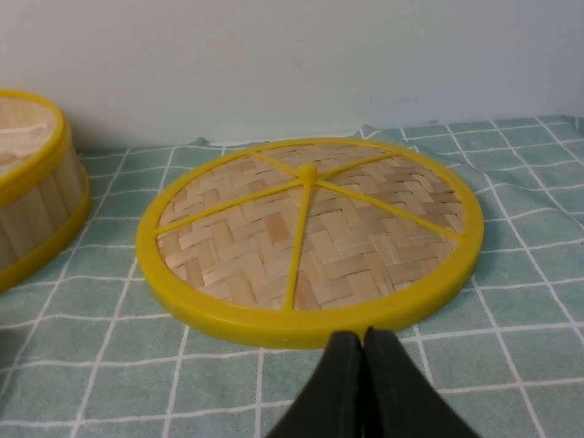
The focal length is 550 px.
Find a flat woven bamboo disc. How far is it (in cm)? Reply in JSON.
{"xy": [308, 243], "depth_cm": 35.2}
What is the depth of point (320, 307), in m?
0.309
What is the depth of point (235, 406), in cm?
27.9
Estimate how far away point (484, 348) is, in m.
0.305
